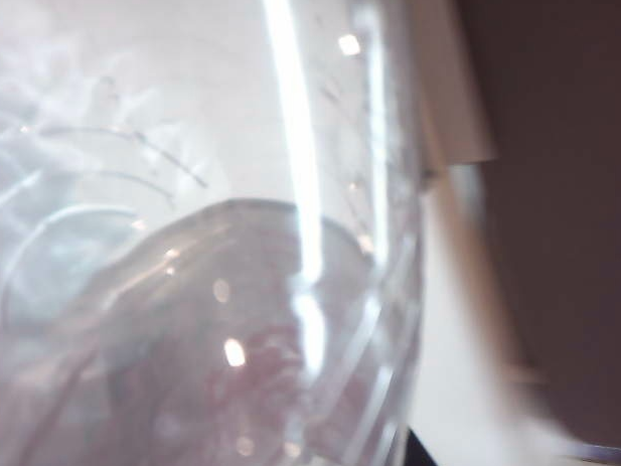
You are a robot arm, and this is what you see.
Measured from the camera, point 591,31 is four hundred eleven millimetres away.
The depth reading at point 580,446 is six hundred seventy-seven millimetres.
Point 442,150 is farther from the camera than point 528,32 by seventy-one millimetres.
